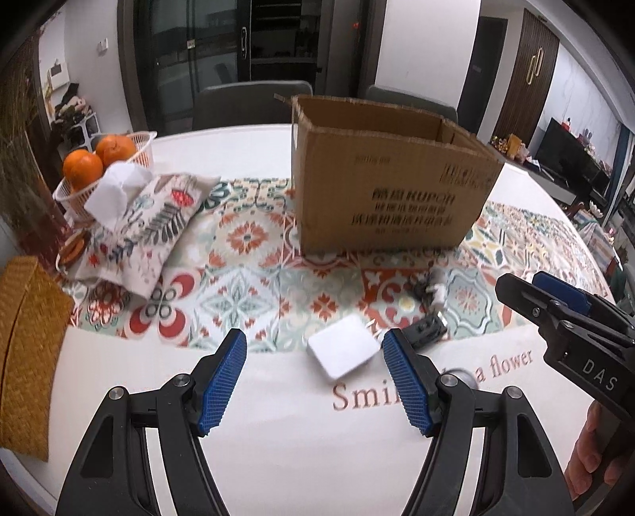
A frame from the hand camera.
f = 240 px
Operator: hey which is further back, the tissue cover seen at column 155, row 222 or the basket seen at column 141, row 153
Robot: the basket
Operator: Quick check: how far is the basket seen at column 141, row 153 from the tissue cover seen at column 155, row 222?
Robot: approximately 22.6 centimeters
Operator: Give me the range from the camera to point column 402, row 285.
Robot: approximately 27.0 centimeters
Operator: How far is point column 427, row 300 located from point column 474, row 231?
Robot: approximately 19.8 centimeters
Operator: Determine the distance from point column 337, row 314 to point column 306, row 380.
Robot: approximately 7.4 centimeters
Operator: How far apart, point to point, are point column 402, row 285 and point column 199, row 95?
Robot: approximately 75.1 centimeters
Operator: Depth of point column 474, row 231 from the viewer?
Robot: approximately 34.6 centimeters
